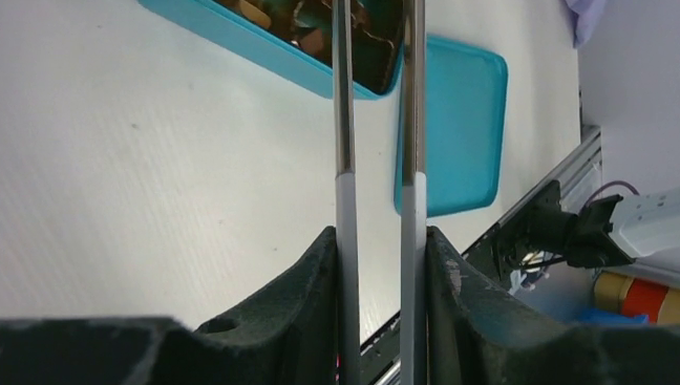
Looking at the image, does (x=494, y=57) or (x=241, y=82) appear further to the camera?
(x=494, y=57)

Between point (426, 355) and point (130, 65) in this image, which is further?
point (130, 65)

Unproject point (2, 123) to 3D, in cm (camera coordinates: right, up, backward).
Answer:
(-16.9, 3.5, -24.5)

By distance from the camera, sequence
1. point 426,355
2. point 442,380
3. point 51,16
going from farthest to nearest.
1. point 51,16
2. point 426,355
3. point 442,380

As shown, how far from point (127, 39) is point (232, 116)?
0.079m

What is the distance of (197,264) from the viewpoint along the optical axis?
1.068ft

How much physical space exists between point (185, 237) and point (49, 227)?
0.076m

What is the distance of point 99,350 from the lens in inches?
1.40

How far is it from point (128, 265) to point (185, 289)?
42 millimetres

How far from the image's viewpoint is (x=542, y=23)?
59.4cm

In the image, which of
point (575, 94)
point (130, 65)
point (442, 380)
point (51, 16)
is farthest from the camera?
point (575, 94)

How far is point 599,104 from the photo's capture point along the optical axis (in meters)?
0.786

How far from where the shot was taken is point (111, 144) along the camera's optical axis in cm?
27.8

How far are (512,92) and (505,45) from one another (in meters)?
0.063

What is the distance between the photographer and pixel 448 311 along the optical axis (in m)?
0.079

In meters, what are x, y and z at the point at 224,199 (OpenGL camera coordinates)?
(-0.080, -0.005, -0.330)

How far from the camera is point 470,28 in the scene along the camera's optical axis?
48.9 cm

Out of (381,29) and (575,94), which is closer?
(381,29)

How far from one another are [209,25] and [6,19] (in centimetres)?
9.5

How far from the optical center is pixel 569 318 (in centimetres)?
82.2

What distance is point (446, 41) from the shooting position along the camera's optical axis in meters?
0.455

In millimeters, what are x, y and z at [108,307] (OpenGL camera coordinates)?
(-139, -70, -293)

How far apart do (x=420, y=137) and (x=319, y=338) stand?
0.062m
